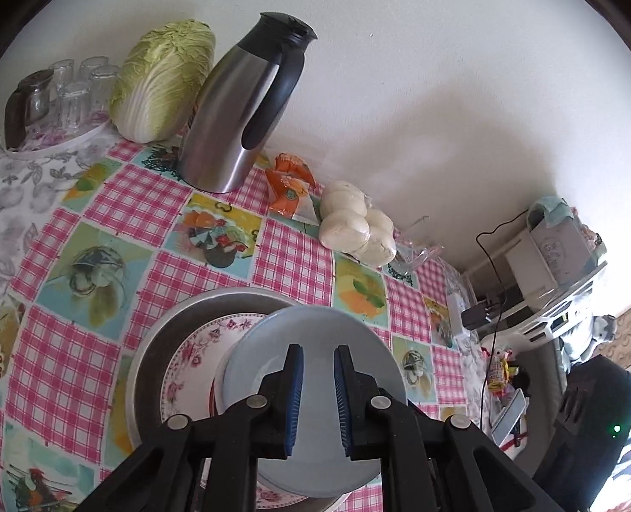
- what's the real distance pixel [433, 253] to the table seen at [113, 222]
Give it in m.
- 0.54 m.
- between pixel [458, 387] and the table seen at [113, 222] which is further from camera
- Pixel [458, 387].
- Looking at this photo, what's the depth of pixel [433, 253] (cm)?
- 48 cm.
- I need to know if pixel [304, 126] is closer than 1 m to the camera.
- Yes.
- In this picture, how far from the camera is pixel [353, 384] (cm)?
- 9 cm.
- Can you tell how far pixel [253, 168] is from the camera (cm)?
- 46 cm.
